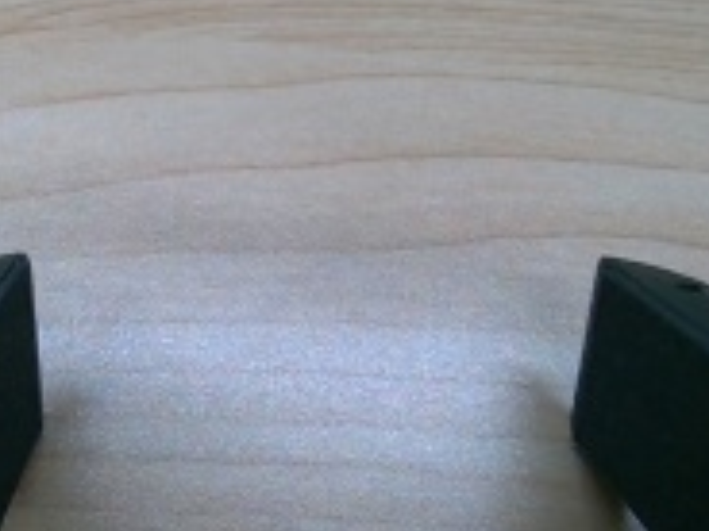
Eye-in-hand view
how far away is the spot at pixel (x=283, y=167) from the camera in this shot
[centimetres] Just the number. 12.2
Give the depth of the spot at pixel (x=491, y=282) relative to the camera. [centimetres] Just the number. 11.7
Distance between the spot at pixel (x=129, y=475) and the spot at pixel (x=25, y=452) please
[centimetres] Just the number. 1.3
Please report the distance between the lens and the spot at pixel (x=129, y=475). [centimetres] Just the number. 9.8
How far into the scene is the spot at pixel (x=40, y=463), counting from the camera, in centimetres? Just the number. 9.7
What's the z-distance of the spot at pixel (x=25, y=452) from the camera, in centimetres? Just the number. 9.1
